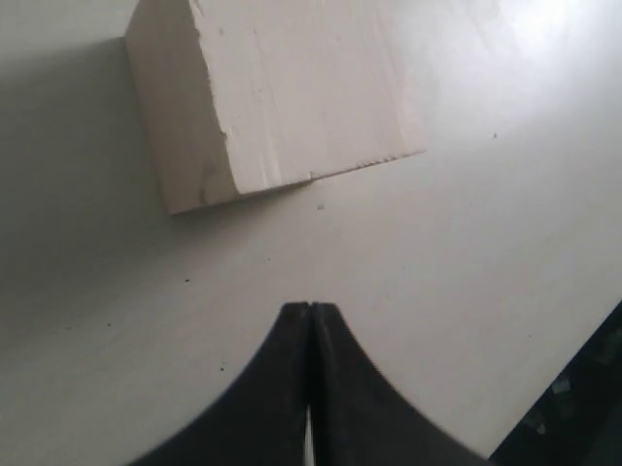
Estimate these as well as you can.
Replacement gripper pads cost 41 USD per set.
(1) Does the large pale wood cube at 267,92 sit beyond the 28cm mark from the camera? Yes or no?
Solution: No.
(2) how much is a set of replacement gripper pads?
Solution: 41 USD
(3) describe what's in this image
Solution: A plain pale block or box sits on a light, lightly speckled surface, with dark gripper jaws poking in from the bottom edge.
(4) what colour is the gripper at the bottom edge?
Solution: The gripper is black.
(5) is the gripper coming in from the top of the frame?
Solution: No, from the bottom.
(6) Determine whether the point at 576,279 is positioned farther from the camera than the point at 196,52. Yes or no?
Solution: Yes.
